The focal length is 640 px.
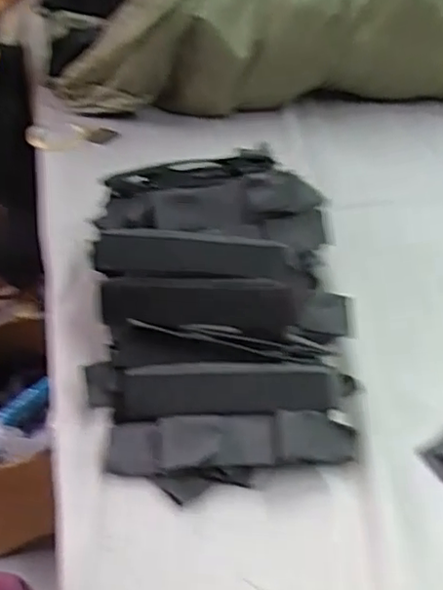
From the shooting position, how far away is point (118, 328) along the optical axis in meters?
0.621

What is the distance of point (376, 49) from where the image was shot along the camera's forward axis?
106.2cm

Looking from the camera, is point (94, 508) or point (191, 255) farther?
point (191, 255)

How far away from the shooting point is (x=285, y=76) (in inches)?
43.14

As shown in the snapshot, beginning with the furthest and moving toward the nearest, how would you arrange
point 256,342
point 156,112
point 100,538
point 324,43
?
point 156,112, point 324,43, point 256,342, point 100,538

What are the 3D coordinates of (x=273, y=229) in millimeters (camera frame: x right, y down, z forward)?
(53, -66, 656)

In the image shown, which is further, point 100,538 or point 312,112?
point 312,112

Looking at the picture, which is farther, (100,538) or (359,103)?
(359,103)

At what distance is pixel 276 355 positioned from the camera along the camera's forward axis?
0.594 meters

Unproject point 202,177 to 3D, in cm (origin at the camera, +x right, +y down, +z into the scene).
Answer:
(-2.1, -12.7, 69.1)

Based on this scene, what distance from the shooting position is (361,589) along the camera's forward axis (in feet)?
1.660

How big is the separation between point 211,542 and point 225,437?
8.6cm

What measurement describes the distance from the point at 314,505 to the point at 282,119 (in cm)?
74.9

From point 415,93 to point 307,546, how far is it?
0.919 metres

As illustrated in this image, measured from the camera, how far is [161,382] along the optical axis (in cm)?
58.8

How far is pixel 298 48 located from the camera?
103.6 centimetres

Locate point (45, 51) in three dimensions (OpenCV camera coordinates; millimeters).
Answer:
(-399, -551, 1448)

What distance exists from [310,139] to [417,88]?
248 millimetres

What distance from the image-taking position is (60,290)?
77.2cm

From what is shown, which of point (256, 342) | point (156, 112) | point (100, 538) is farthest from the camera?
point (156, 112)

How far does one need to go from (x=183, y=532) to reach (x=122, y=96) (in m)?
0.785

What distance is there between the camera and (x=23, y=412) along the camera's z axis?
1.225m

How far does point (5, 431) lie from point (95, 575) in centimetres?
65.2
